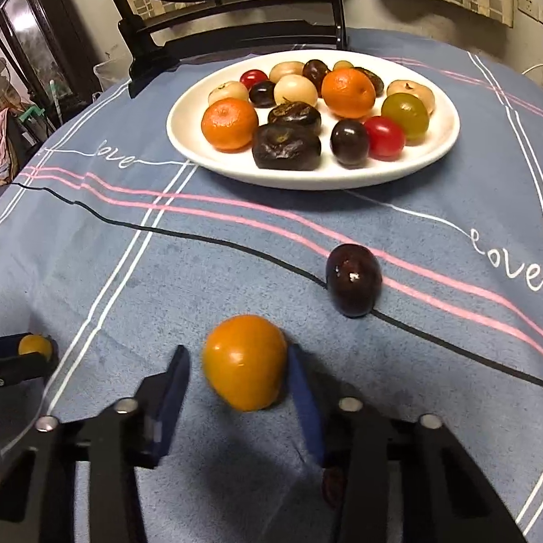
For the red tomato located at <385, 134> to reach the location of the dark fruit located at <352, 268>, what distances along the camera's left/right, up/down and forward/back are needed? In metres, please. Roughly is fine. left by 0.05, then down by 0.09, then back by 0.03
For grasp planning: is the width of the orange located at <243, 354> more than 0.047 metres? Nope.
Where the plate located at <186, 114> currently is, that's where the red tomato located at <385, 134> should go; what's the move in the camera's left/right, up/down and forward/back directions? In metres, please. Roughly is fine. left by 0.15, then up by 0.06, then forward by 0.08
